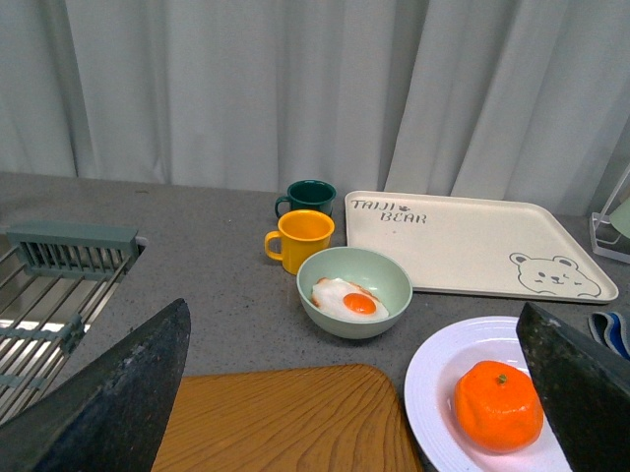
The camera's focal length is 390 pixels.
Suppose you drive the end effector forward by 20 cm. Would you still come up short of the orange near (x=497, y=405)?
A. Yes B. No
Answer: B
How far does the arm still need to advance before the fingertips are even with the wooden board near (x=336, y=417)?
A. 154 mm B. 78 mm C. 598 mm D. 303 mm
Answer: A
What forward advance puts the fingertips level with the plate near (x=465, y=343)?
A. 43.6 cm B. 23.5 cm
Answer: B
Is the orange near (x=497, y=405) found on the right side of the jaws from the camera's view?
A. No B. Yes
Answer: B
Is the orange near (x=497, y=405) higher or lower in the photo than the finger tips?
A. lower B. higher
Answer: A
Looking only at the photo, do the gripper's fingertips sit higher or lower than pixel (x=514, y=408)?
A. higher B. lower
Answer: A
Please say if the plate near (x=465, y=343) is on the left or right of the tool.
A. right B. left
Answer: A
